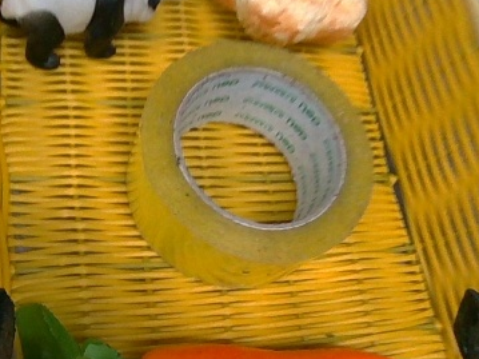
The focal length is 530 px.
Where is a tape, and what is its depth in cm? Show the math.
Pixel: (259, 87)
Edges: (223, 286), (282, 49)
Size in the image = √((282 − 223)² + (286 − 49)²) = 244 px
True size ≈ 11.9 cm
Distance = focal length × true size ÷ size in the image = 530 × 11.9 ÷ 244 = 25.8 cm
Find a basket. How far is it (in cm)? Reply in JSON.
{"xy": [4, 154], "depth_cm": 26.2}
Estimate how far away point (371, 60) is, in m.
0.33
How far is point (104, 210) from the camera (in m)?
0.27
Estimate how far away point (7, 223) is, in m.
0.25
